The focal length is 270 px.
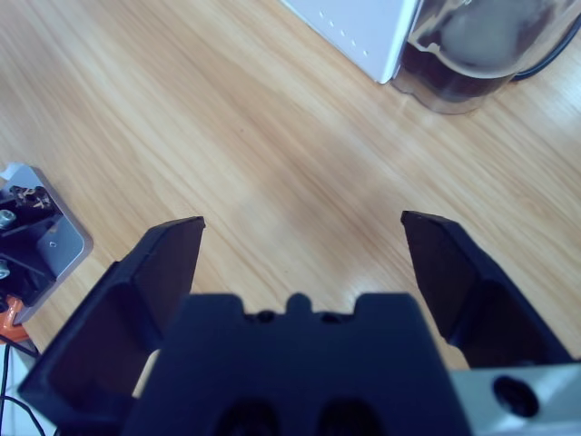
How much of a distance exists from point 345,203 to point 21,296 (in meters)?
0.29

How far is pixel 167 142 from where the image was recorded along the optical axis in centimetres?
23.8

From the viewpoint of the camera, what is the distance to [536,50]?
0.486ft

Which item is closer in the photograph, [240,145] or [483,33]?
[483,33]

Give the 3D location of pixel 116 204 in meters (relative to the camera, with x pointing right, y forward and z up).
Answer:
(-0.162, 0.240, 0.023)

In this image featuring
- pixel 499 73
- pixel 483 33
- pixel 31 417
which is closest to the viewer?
pixel 483 33

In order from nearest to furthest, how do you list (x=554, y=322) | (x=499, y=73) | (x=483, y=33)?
(x=483, y=33), (x=499, y=73), (x=554, y=322)

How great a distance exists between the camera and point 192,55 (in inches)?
9.49

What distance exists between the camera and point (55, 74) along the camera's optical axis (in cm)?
25.8

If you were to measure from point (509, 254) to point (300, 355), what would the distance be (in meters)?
0.22

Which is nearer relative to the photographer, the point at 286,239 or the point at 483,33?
the point at 483,33

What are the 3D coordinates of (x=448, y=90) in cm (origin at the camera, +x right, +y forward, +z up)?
(10.7, 19.0, 9.9)

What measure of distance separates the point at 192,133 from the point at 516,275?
0.926 ft

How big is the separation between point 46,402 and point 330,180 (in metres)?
0.20

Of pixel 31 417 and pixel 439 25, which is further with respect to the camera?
pixel 31 417

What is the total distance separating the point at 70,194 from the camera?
0.806 ft

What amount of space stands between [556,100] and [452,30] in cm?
12.6

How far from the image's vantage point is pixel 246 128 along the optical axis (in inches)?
9.07

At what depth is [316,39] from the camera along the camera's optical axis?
22.8 centimetres

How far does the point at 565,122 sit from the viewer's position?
0.656 ft

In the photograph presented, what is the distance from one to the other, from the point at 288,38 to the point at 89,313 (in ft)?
0.83

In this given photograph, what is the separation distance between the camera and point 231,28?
0.782 feet

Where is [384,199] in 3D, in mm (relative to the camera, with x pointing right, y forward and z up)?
(68, 213, 25)
